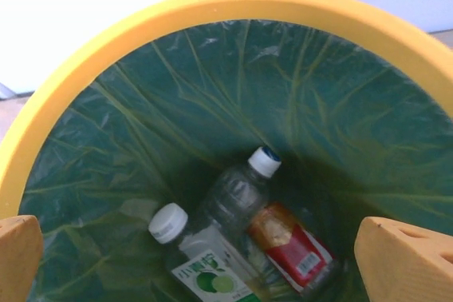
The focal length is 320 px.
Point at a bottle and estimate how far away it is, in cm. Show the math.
Position in the image: (202, 259)
Edges: (186, 285), (229, 243)
Size in pixels = √((229 - 186)² + (285 - 243)²) = 60 px
Physical size ≈ 6.4 cm
Depth = focal length × physical size / size in pixels = 320 × 6.4 / 60 = 34.1 cm
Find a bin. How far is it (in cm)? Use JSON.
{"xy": [214, 73], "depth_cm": 25.5}
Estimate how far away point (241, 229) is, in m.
0.365
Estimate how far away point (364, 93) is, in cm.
20.2
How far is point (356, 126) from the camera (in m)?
0.228
